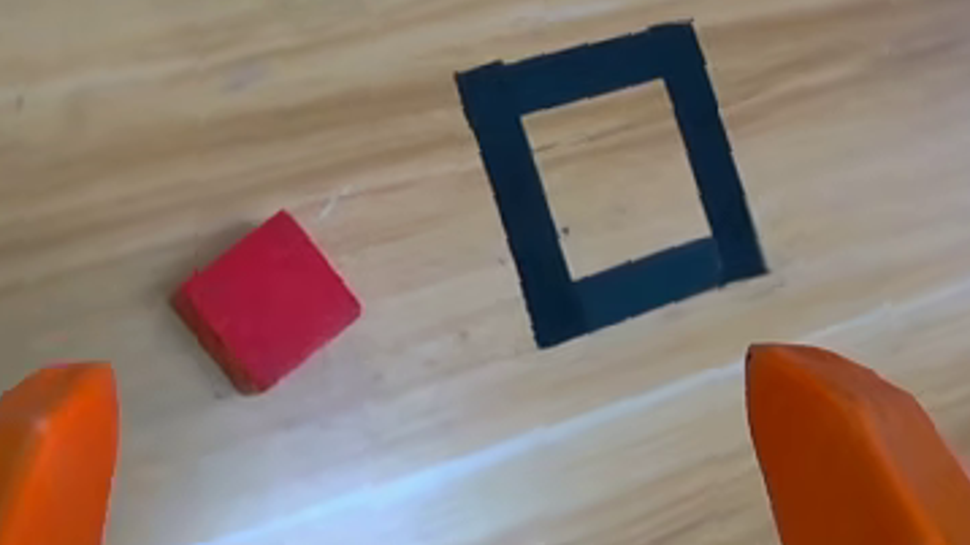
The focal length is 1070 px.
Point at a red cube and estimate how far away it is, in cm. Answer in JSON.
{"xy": [266, 305], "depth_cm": 31.5}
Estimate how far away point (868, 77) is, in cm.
43.0
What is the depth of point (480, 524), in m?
0.37
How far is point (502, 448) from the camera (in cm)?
37.3
